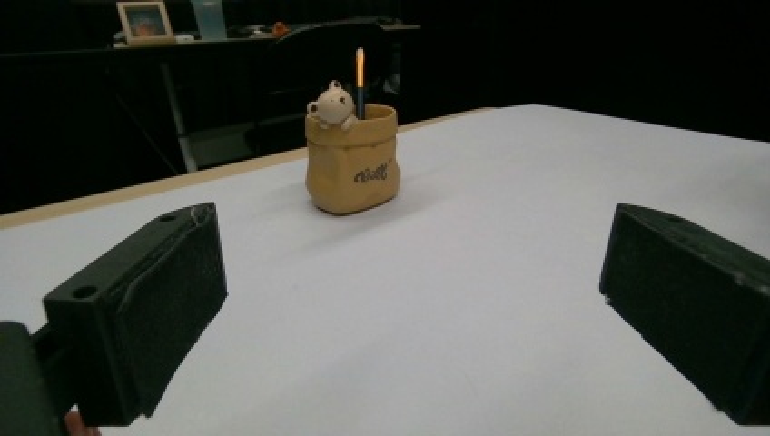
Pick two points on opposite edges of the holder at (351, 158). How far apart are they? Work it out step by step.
Actual span ≈ 7.2 cm
Edges: (309, 158), (394, 158)
Span in pixels = 394 - 309 = 85 px
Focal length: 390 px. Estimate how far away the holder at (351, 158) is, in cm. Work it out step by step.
Depth = focal length * actual span / span in pixels = 390 * 7.2 / 85 = 33.0 cm
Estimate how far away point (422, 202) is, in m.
0.351
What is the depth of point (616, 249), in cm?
9.0
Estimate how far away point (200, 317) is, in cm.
8.3
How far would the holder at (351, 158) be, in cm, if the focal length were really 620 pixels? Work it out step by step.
Depth = focal length * actual span / span in pixels = 620 * 7.2 / 85 = 52.5 cm
